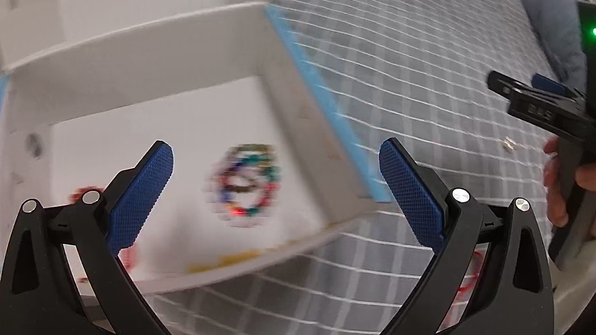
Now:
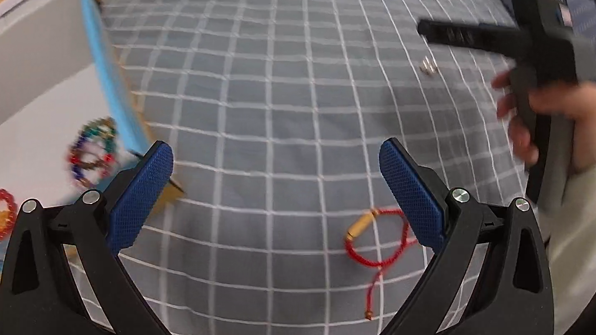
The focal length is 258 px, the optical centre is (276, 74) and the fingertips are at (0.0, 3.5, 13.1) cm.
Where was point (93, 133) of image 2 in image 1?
[250, 157]
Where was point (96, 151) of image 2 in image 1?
[253, 177]
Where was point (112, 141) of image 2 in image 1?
[275, 170]
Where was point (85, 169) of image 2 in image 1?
[236, 193]
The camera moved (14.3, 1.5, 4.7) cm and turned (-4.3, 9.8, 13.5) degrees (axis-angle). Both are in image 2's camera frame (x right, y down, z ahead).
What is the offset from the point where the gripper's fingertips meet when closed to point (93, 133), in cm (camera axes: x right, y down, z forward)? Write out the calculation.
Match in image 1: (250, 157)
Lens distortion: too large to triangulate
Depth: about 22.1 cm
Right of the camera: about -19.7 cm
Down from the camera: about 6.3 cm
Offset = (right, down, depth) - fingertips = (-19.7, 6.3, 22.1) - (0.0, 3.5, 13.1) = (-19.7, 2.8, 9.0) cm
Is that point where the fingertips would close? no
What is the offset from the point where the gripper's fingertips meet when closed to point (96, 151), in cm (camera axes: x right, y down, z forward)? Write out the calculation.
Match in image 1: (253, 177)
Lens distortion: too large to triangulate
Depth: about 20.9 cm
Right of the camera: about -18.6 cm
Down from the camera: about 8.0 cm
Offset = (right, down, depth) - fingertips = (-18.6, 8.0, 20.9) - (0.0, 3.5, 13.1) = (-18.6, 4.5, 7.8) cm
Is that point where the fingertips would close? no
